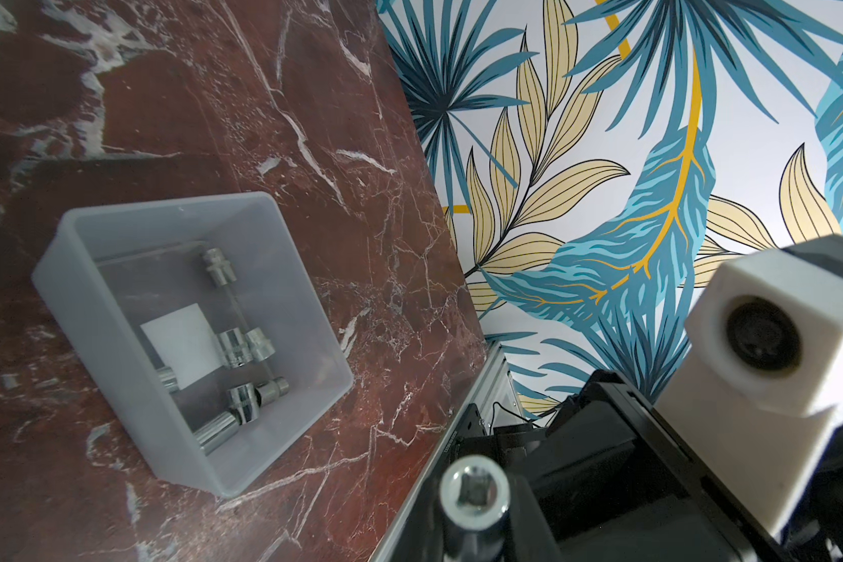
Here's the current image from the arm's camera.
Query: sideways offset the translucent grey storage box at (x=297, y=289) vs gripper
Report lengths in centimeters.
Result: Something like 13 cm left.
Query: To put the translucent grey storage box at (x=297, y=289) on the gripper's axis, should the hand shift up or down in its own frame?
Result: In the gripper's frame, the vertical direction toward the translucent grey storage box at (x=297, y=289) is down.
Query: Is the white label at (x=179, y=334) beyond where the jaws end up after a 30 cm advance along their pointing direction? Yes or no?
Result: no
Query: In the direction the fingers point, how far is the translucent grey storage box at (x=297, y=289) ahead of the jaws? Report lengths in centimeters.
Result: The translucent grey storage box at (x=297, y=289) is 17 cm ahead.
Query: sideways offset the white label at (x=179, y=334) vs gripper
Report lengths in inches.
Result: 8 in left, approximately.
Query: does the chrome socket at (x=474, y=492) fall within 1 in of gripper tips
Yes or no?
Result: yes
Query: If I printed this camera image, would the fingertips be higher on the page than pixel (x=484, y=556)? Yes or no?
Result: Yes.
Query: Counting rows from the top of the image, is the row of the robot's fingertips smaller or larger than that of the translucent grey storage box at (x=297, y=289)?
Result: The row number is larger for the robot's fingertips.
